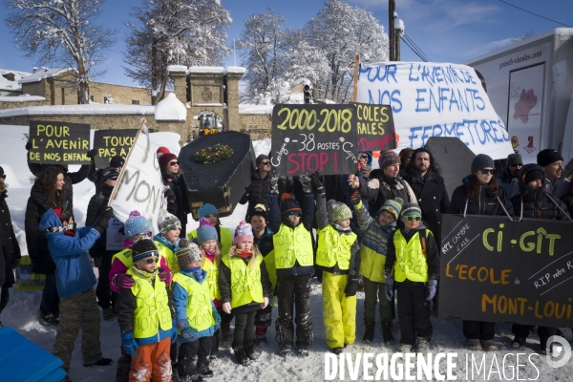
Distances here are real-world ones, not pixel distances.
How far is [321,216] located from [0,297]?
140 inches

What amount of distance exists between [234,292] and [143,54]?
31.4m

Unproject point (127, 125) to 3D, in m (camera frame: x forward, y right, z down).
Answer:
(24.08, -9.84, -4.05)

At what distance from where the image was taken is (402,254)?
12.4 feet

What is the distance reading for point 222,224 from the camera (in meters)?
8.35

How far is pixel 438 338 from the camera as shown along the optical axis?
4.07 m

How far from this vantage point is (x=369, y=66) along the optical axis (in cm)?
556

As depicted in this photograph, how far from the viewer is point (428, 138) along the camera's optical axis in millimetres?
5418

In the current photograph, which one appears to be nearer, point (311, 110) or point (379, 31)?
point (311, 110)

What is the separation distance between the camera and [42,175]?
4105mm

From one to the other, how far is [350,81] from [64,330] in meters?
35.7

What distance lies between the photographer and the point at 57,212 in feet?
12.5

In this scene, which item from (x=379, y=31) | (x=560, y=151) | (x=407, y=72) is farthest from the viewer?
(x=379, y=31)

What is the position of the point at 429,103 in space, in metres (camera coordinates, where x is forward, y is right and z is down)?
(5.50, 2.02, -1.24)

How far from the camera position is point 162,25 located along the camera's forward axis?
29922 millimetres

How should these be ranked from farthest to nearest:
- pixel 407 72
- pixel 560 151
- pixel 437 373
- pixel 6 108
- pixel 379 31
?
pixel 379 31
pixel 6 108
pixel 560 151
pixel 407 72
pixel 437 373

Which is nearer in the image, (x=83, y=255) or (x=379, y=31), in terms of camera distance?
(x=83, y=255)

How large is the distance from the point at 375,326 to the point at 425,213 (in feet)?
4.61

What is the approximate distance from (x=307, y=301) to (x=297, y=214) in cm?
87

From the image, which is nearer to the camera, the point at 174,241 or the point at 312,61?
the point at 174,241

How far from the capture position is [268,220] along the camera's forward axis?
4.13m

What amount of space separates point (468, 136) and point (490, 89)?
12.7 ft

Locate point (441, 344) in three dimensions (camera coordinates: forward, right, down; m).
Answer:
(3.94, 1.57, 1.55)
